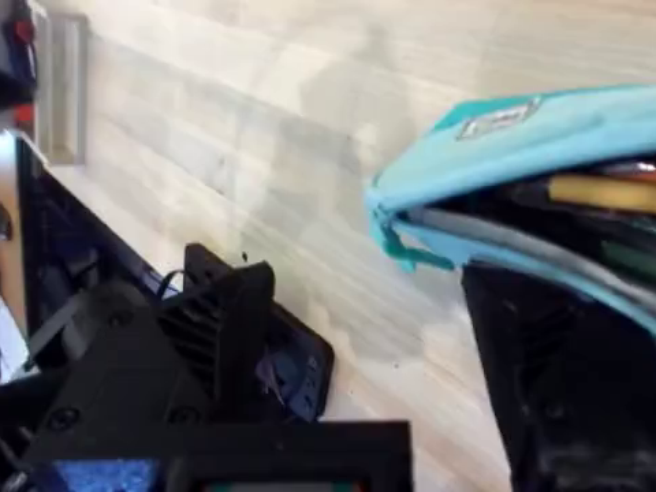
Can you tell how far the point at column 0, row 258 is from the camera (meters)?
approximately 1.378 m

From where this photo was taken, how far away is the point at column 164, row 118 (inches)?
approximately 19.3 in

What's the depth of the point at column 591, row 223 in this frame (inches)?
approximately 7.0 in

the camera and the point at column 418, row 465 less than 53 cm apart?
yes

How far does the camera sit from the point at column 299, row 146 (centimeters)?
approximately 35.5 cm

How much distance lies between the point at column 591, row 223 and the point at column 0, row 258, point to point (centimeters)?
approximately 153.3 cm

